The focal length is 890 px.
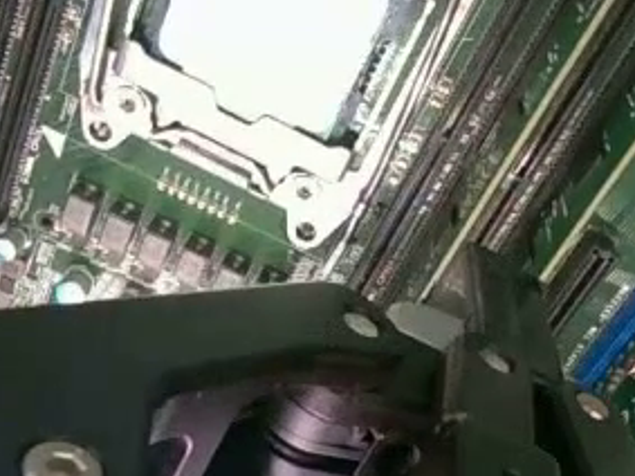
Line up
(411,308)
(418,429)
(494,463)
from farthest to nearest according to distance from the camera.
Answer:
(411,308) → (418,429) → (494,463)

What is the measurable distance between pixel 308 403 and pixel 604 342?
0.145m

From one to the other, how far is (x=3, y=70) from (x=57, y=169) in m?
0.026

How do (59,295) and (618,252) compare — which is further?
(59,295)

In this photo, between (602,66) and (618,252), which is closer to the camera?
(602,66)

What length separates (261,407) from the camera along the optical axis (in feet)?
0.360

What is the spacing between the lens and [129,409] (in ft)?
0.269

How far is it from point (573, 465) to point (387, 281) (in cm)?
13.1

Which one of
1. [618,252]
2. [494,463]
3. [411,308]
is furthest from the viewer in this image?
[618,252]

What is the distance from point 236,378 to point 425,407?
30 millimetres

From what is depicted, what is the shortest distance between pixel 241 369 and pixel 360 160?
131 mm

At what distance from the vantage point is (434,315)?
0.137 metres

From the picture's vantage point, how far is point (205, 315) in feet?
0.336

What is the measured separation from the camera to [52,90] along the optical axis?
0.757 ft

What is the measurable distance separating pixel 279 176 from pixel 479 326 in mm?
106

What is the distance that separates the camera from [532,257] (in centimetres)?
22.0

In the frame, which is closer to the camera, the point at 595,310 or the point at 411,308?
the point at 411,308

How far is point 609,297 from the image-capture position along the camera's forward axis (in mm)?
231

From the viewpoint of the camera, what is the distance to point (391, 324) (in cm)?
12.1

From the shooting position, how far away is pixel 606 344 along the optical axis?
230 millimetres

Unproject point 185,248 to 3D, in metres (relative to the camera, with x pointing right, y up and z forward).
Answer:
(-0.034, -0.003, 0.243)

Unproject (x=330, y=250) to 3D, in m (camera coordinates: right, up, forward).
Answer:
(0.004, -0.004, 0.237)

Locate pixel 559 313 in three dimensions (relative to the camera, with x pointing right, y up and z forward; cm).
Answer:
(6.5, -2.0, 23.3)
